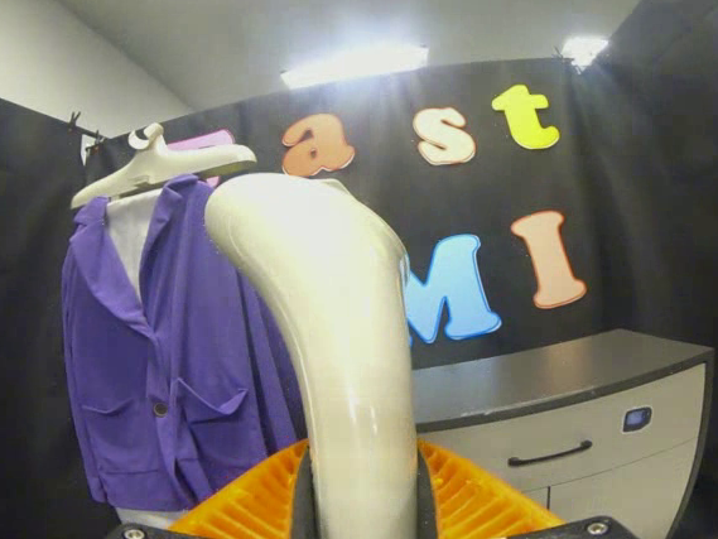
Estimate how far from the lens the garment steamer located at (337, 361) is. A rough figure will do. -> The garment steamer located at (337, 361) has a depth from the camera of 117 mm.
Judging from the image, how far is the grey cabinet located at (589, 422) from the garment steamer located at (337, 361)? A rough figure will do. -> In the real scene, the grey cabinet located at (589, 422) and the garment steamer located at (337, 361) are separated by 471 mm, point to point.
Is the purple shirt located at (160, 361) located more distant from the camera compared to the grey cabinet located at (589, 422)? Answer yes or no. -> yes
